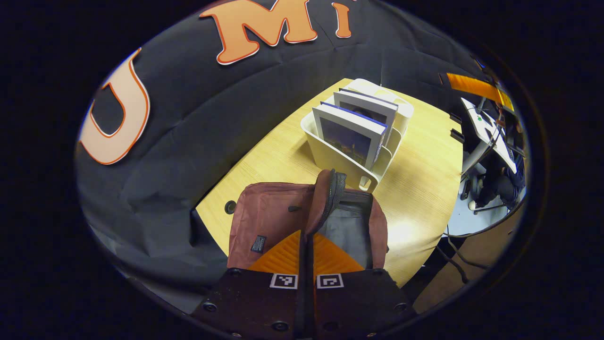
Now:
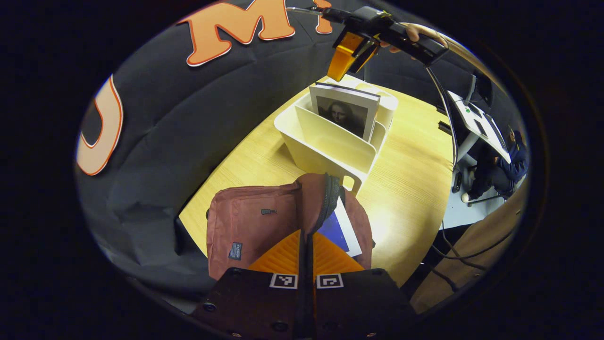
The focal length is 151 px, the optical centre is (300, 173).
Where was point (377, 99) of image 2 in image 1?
[396, 108]
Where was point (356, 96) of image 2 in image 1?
[377, 104]
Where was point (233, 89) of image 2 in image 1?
[259, 88]
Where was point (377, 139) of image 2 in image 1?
[393, 144]
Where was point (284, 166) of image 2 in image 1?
[305, 165]
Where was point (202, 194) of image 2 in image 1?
[222, 187]
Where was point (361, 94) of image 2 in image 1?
[381, 103]
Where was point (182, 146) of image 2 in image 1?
[207, 140]
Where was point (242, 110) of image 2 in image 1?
[266, 110]
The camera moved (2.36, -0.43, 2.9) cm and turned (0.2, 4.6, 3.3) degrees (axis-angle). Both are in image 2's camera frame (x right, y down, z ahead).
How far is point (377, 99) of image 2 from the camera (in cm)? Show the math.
In image 1: (396, 108)
Lens distortion: too large to triangulate
Depth ≈ 23.2 cm
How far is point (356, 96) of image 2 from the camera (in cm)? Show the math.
In image 1: (377, 104)
Lens distortion: too large to triangulate
Depth ≈ 25.3 cm
